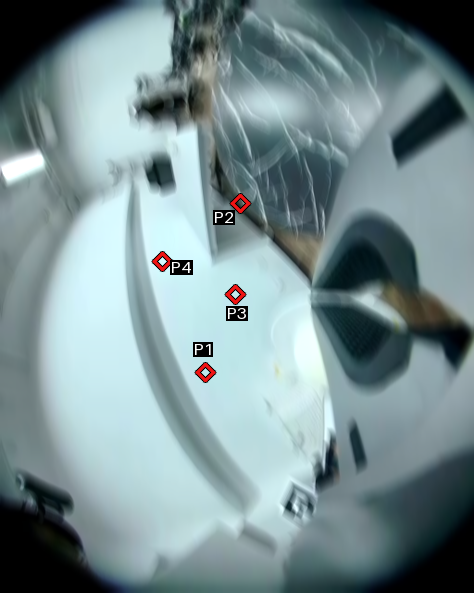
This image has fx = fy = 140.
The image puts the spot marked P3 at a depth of 4 feet.
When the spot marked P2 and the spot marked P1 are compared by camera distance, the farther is the spot marked P2.
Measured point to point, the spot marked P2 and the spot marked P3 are 4 feet apart.
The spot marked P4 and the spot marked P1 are 3 feet apart.
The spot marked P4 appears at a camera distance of 4 feet.
